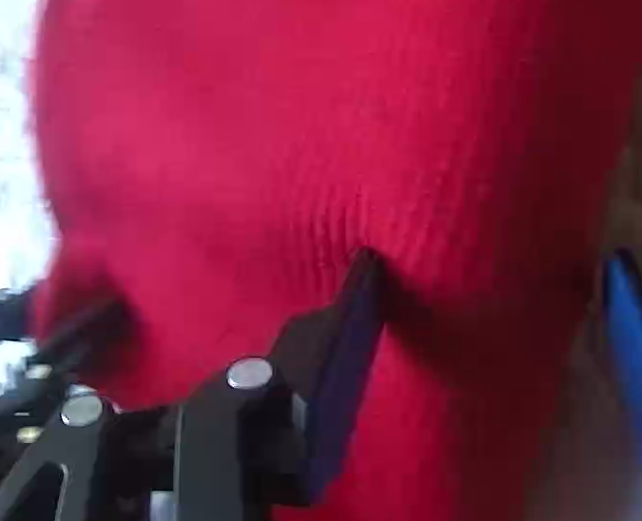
pixel [197, 326] observed depth	7 inches.
pixel [216, 299] observed depth	7 inches.
pixel [570, 312] observed depth	5 inches.
pixel [545, 414] observed depth	5 inches.
pixel [7, 183] observed depth	13 inches.
pixel [60, 130] observed depth	8 inches.
pixel [356, 112] depth value	5 inches.
